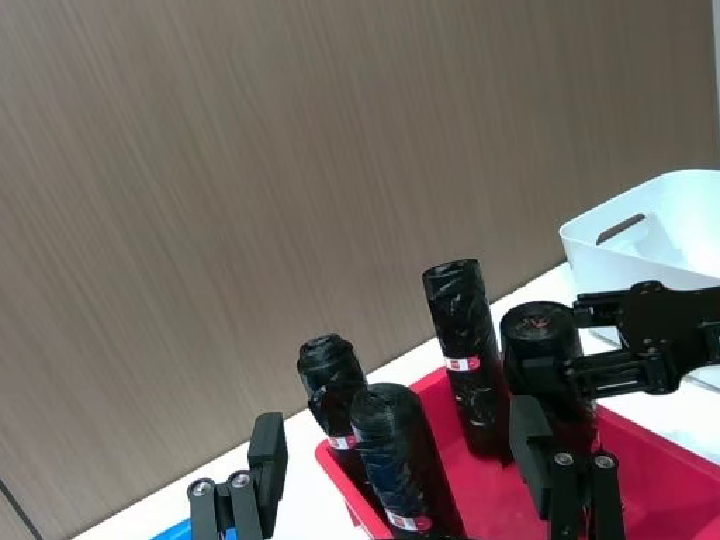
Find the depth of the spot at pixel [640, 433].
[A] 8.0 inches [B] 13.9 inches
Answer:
[B] 13.9 inches
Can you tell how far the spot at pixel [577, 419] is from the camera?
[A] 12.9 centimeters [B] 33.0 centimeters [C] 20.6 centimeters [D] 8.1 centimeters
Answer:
[B] 33.0 centimeters
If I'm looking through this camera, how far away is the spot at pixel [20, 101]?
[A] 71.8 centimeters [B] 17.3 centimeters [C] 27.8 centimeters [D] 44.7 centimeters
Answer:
[D] 44.7 centimeters
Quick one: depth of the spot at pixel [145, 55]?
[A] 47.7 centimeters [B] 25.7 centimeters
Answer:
[A] 47.7 centimeters
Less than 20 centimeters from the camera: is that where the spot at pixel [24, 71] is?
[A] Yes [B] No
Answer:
[B] No
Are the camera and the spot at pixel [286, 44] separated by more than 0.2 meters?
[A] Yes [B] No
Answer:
[A] Yes
